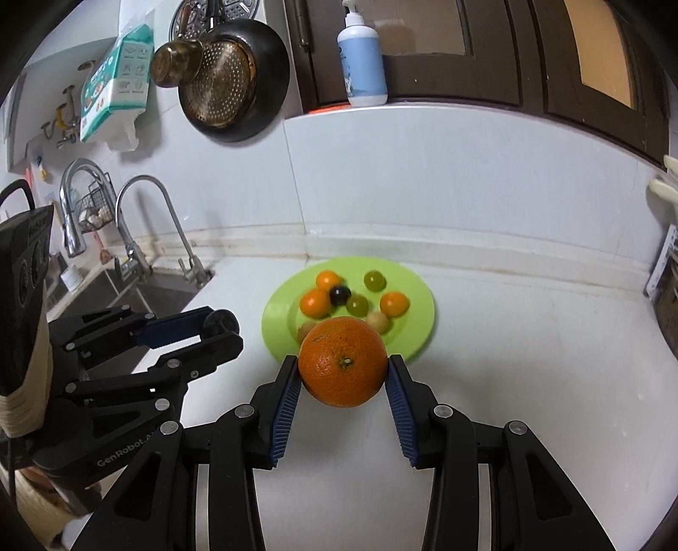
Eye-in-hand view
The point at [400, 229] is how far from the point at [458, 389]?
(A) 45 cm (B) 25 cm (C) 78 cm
(B)
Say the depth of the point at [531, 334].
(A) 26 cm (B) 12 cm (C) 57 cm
(A)
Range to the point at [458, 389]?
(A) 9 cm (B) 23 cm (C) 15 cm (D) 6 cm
(B)
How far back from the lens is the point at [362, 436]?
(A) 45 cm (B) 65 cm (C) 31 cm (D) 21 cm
(D)
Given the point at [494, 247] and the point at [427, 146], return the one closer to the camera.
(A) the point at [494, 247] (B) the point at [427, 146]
(B)
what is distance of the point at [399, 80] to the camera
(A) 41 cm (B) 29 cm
(B)
